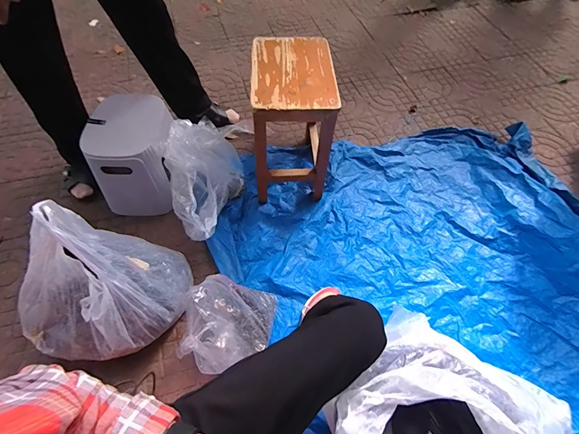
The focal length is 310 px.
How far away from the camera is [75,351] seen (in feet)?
2.290

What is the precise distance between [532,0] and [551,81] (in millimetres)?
862

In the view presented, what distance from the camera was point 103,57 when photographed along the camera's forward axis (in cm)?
155.9

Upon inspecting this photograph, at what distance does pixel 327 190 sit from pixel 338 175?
7.7cm

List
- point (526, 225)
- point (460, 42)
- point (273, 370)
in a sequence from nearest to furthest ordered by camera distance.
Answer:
point (273, 370)
point (526, 225)
point (460, 42)

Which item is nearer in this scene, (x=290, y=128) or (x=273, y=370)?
(x=273, y=370)

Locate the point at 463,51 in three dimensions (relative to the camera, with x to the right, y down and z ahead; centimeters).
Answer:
(93.1, -88.0, 167.4)

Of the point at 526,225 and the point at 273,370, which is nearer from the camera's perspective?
the point at 273,370

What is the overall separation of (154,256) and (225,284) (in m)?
0.236

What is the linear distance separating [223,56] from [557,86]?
1.689 meters

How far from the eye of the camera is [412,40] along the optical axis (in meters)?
1.709

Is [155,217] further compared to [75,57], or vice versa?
[75,57]

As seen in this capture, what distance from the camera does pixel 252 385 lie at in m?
0.415

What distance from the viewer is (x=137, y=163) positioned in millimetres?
900

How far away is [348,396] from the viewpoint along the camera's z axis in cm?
48.3

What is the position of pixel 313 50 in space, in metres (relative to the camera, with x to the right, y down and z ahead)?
(0.072, -0.489, 0.928)

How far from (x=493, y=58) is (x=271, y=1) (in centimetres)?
130.8

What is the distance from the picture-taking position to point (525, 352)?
86.1 cm

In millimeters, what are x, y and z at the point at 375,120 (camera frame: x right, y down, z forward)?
(376, -419, 1365)

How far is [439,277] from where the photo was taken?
0.958 m

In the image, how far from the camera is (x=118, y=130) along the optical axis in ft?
3.155

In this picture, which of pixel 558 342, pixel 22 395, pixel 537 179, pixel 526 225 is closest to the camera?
pixel 22 395

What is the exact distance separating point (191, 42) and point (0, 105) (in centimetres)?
87.8
